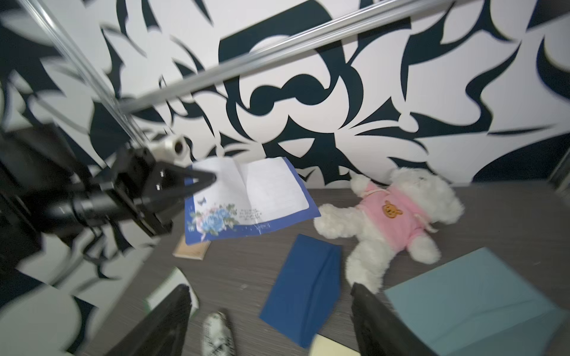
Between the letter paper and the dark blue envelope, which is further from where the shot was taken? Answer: The dark blue envelope.
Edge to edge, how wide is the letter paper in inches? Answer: About 6.3 in.
